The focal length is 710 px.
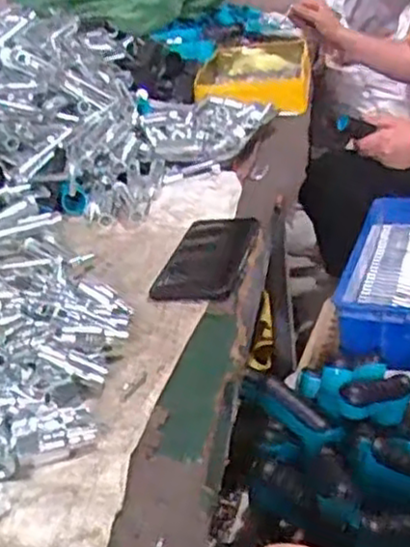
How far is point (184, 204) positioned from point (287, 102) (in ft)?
1.506

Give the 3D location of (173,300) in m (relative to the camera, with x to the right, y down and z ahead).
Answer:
(-0.029, 0.025, 0.662)

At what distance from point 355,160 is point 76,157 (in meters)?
0.561

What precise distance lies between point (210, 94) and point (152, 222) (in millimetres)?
408

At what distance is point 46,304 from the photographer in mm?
588

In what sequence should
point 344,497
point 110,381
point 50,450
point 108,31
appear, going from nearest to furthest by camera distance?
point 50,450 < point 110,381 < point 344,497 < point 108,31

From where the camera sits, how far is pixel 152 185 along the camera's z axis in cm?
92.6

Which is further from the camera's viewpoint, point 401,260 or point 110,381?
point 401,260

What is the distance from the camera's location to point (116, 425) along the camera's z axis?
19.69 inches

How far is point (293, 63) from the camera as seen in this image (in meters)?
1.521

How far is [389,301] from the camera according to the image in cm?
112.3

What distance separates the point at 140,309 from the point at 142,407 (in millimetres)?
142

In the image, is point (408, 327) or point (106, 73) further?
point (106, 73)

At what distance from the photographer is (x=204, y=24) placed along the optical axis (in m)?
1.819

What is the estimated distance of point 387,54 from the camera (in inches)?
65.76

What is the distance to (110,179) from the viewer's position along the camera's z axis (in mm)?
944

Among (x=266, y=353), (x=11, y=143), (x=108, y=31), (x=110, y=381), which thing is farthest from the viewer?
(x=108, y=31)

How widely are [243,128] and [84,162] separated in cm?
24.6

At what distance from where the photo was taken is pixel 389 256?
1176 mm

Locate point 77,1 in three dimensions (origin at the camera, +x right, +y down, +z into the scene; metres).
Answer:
(-0.306, -0.653, 1.705)

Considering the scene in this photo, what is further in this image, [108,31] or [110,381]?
[108,31]

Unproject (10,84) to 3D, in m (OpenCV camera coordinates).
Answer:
(-0.248, -0.240, 0.906)

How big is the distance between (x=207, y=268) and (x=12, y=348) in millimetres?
232
